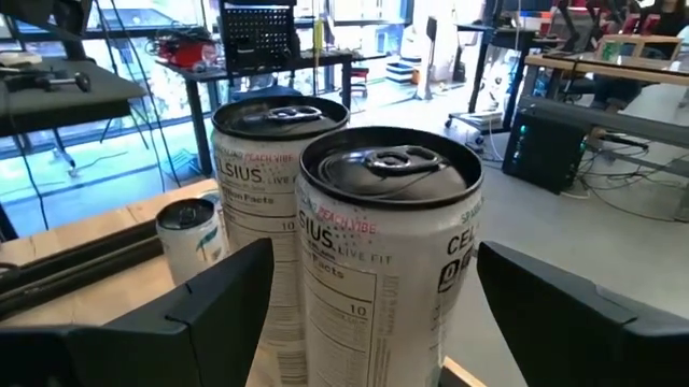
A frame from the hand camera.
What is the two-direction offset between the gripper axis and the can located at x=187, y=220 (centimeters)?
left by 16.8 centimeters, then down by 8.6 centimeters
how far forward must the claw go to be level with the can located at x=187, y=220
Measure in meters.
0.207 meters
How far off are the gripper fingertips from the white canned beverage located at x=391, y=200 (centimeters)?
2.3 centimeters
